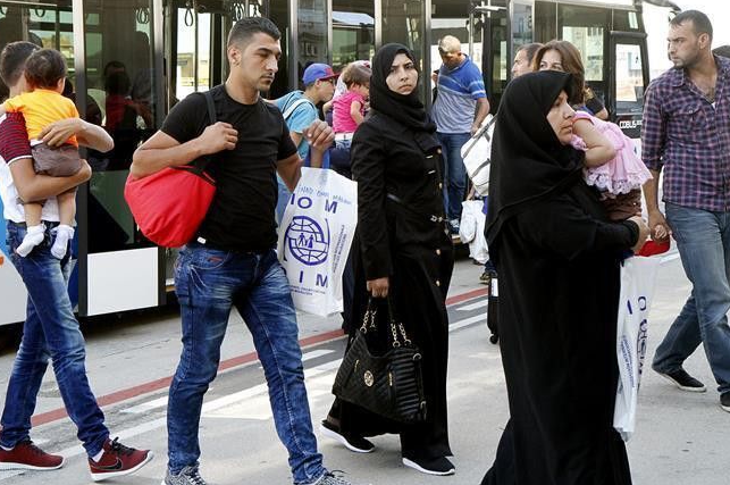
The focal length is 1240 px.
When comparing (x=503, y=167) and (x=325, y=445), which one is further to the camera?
(x=325, y=445)

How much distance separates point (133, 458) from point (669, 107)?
3131 mm

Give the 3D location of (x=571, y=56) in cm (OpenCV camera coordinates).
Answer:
(97, -88, 582)

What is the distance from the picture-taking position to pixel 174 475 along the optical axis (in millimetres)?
5014

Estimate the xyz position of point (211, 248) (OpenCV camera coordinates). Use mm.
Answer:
(-596, 22, 4842)

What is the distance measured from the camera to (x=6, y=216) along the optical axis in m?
5.47

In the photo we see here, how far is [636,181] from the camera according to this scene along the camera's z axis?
4.28 meters

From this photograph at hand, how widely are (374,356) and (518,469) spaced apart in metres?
1.32

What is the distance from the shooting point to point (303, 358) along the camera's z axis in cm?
775

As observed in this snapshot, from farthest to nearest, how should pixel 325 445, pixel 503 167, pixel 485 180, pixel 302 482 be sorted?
pixel 485 180, pixel 325 445, pixel 302 482, pixel 503 167

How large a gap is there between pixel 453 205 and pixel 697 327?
17.4ft

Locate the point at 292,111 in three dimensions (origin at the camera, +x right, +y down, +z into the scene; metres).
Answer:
(-0.46, -0.82, 7.82)

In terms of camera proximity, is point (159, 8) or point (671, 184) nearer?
point (671, 184)

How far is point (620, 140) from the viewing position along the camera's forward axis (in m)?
4.54

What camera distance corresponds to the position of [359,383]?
208 inches

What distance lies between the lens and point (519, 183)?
3.98 metres

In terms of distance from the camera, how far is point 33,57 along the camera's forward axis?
5518 mm

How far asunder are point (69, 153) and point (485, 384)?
110 inches

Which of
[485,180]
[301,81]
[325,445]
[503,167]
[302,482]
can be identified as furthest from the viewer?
[301,81]

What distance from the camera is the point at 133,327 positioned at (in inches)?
357

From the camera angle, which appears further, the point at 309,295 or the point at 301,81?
the point at 301,81

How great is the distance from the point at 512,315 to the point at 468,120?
7.61m

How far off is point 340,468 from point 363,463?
12cm
